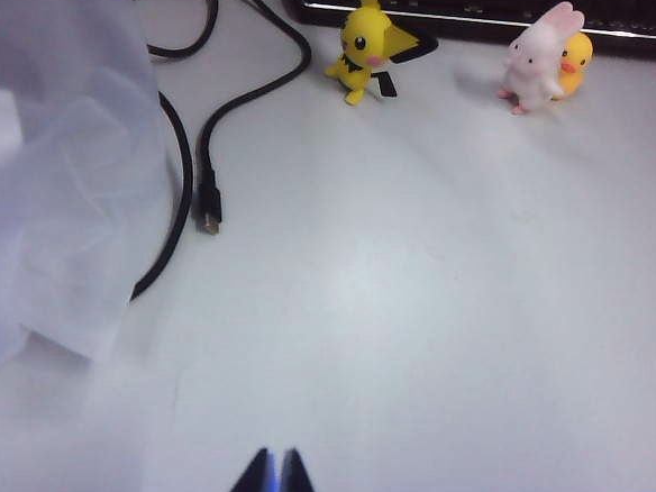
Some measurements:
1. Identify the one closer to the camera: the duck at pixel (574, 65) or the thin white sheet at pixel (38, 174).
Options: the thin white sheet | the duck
the thin white sheet
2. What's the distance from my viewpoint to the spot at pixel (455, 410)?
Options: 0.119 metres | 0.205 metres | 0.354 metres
0.205 metres
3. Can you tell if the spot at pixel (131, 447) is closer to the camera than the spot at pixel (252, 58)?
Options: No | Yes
Yes
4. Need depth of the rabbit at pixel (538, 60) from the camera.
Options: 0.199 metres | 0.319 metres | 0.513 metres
0.319 metres
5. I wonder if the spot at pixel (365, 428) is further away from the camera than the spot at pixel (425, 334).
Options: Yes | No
No
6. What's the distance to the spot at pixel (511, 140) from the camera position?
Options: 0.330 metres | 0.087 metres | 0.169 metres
0.330 metres
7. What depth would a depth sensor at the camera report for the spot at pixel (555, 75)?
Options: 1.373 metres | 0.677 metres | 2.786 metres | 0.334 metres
0.334 metres
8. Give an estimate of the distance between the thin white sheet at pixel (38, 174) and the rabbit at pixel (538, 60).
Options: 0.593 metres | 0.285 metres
0.285 metres
